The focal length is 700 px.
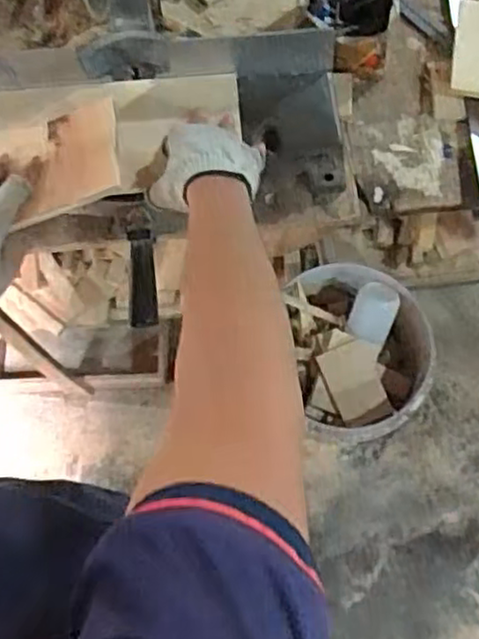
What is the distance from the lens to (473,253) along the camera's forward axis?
1252mm

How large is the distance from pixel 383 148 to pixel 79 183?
353 mm

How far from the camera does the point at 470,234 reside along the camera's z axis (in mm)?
1222

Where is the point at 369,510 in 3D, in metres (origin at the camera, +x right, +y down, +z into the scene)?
(0.248, 0.352, 1.370)

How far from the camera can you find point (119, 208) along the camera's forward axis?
28.81 inches

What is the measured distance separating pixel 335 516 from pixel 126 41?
953 mm

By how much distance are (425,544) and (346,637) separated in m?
0.216

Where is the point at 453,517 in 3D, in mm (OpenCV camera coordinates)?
(407, 365, 1361)

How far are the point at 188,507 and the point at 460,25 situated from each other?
70.5 cm

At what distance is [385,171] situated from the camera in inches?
30.68

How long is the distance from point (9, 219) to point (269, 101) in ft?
0.991

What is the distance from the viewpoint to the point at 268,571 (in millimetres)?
258

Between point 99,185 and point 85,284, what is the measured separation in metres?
0.709

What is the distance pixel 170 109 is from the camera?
73.9cm

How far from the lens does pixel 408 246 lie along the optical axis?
1271mm

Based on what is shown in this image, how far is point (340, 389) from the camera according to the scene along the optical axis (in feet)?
3.889

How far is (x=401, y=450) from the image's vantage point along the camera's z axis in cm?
139.7

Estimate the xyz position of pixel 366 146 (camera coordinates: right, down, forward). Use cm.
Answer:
(14.9, -20.2, 79.0)
